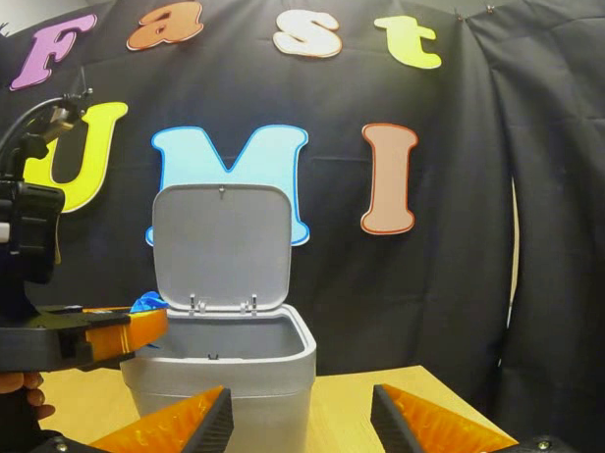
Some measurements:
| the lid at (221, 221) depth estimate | 40.7 centimeters |
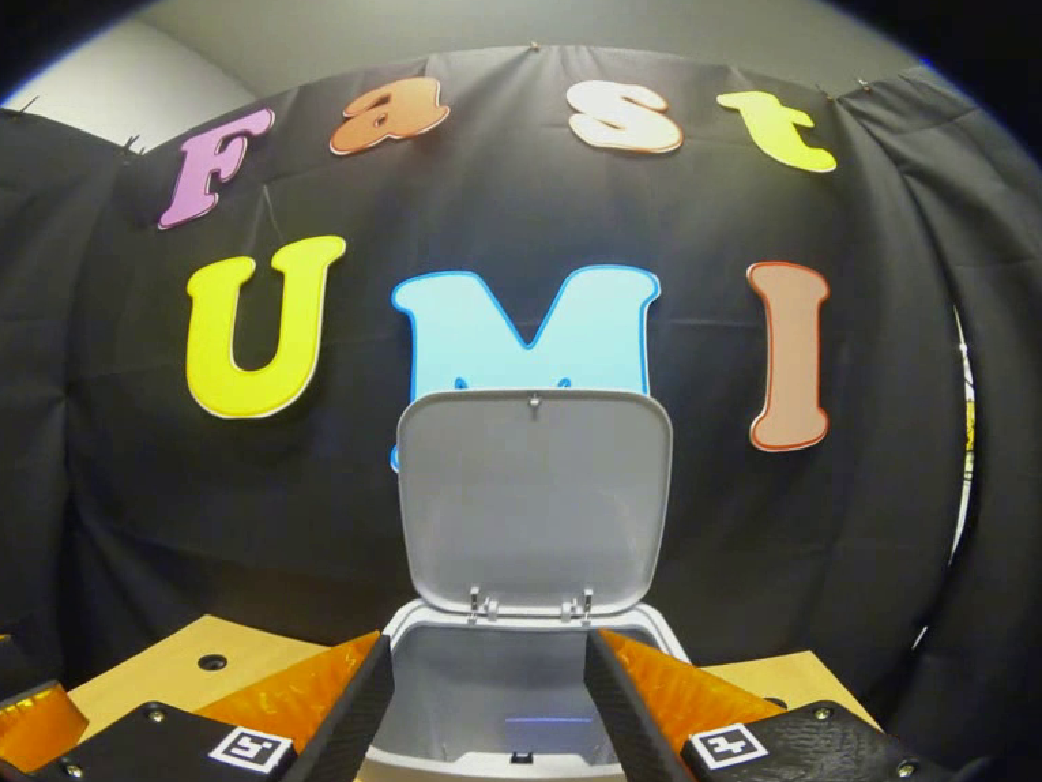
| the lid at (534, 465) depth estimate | 29.4 centimeters |
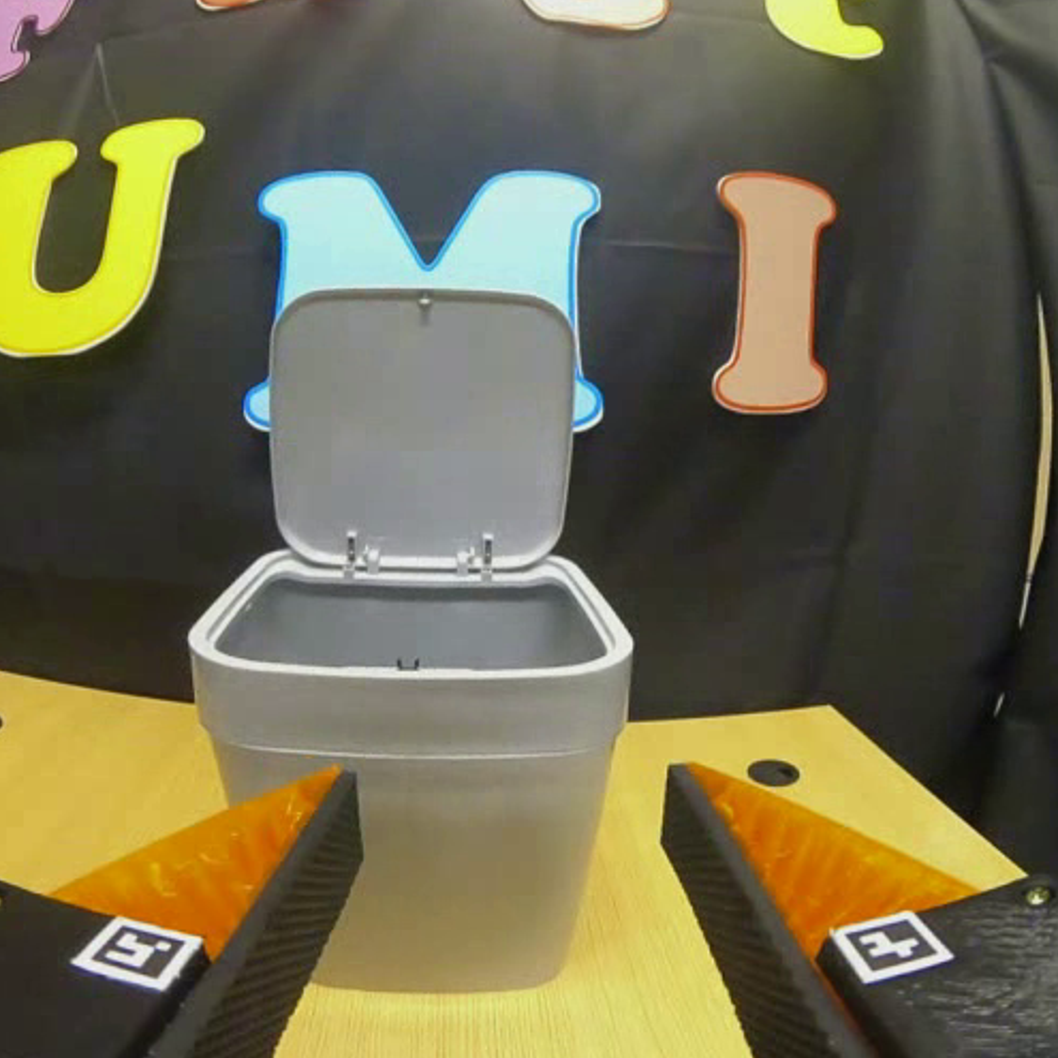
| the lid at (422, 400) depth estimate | 41.6 centimeters |
